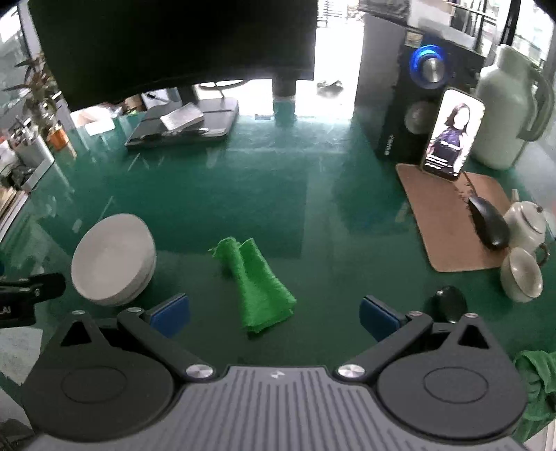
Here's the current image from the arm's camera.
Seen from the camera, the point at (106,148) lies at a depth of 47.8 centimetres.
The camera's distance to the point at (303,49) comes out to 32.9 centimetres.
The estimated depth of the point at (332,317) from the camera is 26.7 centimetres.
